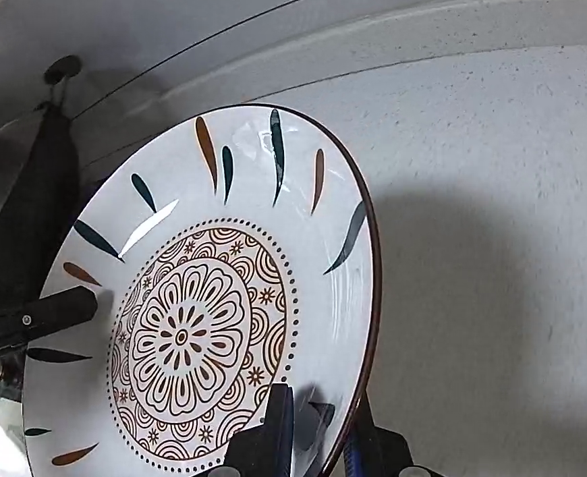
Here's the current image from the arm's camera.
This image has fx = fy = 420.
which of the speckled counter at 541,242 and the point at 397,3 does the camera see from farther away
The point at 397,3
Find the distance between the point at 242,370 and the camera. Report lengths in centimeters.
15.0 cm
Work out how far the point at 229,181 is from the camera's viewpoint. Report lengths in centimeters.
19.2 cm
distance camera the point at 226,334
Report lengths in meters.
0.162 m
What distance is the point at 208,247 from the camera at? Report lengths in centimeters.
18.9 cm
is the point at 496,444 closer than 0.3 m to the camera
Yes
